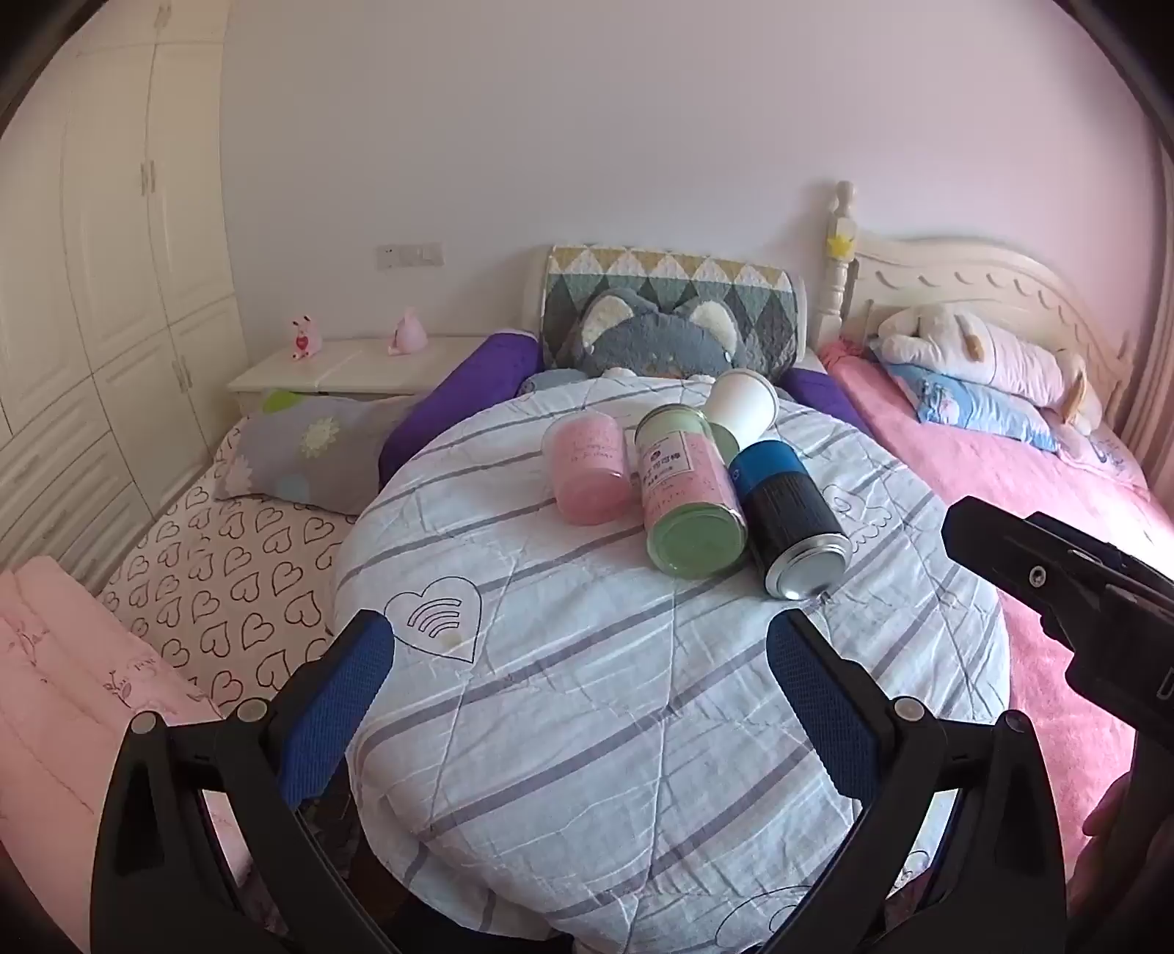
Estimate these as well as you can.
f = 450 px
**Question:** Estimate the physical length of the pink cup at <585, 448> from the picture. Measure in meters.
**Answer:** 0.087

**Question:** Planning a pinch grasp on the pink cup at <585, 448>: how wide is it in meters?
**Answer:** 0.057

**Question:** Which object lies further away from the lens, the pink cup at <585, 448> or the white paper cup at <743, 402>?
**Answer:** white paper cup

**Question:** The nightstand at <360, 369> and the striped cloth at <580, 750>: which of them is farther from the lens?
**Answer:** nightstand

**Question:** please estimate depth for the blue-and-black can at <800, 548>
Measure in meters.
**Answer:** 0.252

